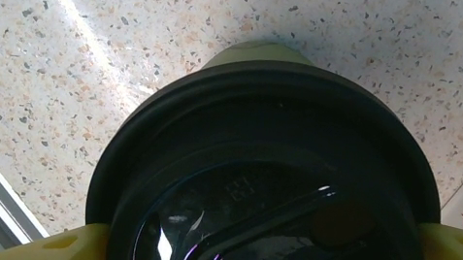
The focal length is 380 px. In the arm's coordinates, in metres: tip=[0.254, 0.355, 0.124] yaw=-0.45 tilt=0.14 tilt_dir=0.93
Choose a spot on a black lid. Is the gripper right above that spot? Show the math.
Black lid: pixel (266, 204)
Going straight down, the gripper lands at: (263, 241)
Offset right in the picture: about 0.001 m
Offset up in the picture: about 0.017 m
Picture right, in the arm's axes = (cos(yaw), sin(yaw)) = (cos(-0.45), sin(-0.45)) = (0.900, -0.435)
Picture up, in the arm's axes = (-sin(yaw), cos(yaw)) = (0.435, 0.900)
Move = offset right * picture right + offset up * picture up = 0.001 * (0.900, -0.435) + 0.017 * (0.435, 0.900) = (0.008, 0.015) m
New position = tip + move = (0.254, 0.355) + (0.008, 0.015) = (0.262, 0.370) m
Distance to move = sqrt(0.008^2 + 0.015^2) = 0.017 m
Lined up (within 0.02 m)? 0.017 < 0.02, so yes
